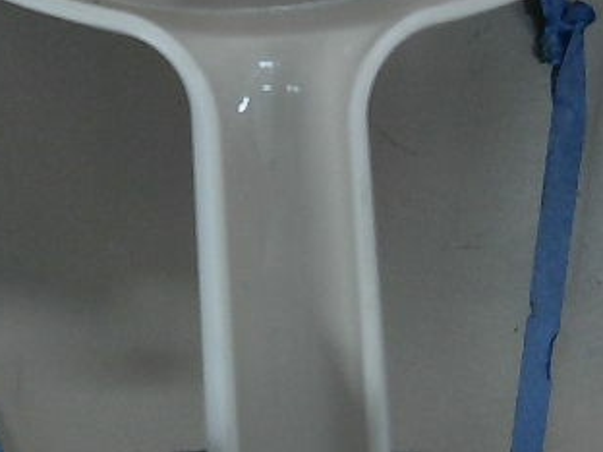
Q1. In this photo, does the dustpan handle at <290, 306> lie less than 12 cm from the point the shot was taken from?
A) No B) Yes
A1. A

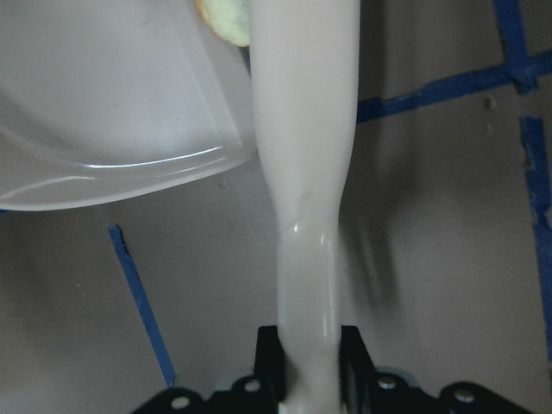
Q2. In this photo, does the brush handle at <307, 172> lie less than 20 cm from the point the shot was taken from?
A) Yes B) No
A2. A

